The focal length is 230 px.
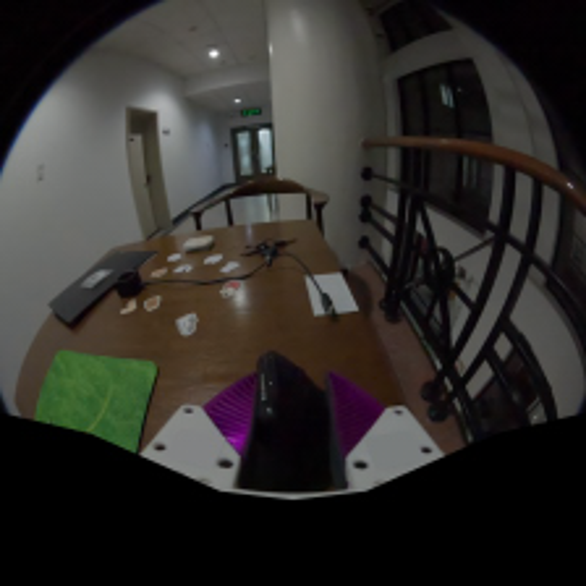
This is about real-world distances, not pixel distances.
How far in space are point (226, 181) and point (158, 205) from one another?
3.351m

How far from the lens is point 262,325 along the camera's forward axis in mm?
279

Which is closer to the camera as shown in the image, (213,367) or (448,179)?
(213,367)

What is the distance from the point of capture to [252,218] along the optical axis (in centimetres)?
342.4

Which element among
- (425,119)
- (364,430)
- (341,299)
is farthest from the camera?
(425,119)

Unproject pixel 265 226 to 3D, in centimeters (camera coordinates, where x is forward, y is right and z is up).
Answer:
(60.6, -7.6, 18.0)

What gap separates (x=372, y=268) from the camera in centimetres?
159.3

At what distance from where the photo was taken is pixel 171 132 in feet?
8.756

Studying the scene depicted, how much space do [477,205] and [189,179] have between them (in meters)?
5.273

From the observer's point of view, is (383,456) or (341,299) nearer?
(383,456)

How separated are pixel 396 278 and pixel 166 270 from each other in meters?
1.002

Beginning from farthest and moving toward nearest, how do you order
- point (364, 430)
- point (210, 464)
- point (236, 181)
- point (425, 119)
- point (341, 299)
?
1. point (236, 181)
2. point (425, 119)
3. point (341, 299)
4. point (364, 430)
5. point (210, 464)

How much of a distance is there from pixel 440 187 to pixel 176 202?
4.919m

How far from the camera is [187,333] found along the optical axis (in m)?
0.268

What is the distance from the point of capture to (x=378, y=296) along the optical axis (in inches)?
51.43

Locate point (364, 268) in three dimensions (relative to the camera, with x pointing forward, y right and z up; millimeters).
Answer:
(1603, 519, 175)

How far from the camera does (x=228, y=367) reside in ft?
0.737

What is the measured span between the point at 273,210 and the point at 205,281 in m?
3.669

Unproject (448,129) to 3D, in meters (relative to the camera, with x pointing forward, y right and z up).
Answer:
(2.614, 2.932, 3.073)

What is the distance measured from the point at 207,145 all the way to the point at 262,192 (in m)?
4.818

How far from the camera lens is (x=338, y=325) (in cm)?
27.3

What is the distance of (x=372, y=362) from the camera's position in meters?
0.222

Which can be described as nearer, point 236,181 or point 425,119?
point 425,119
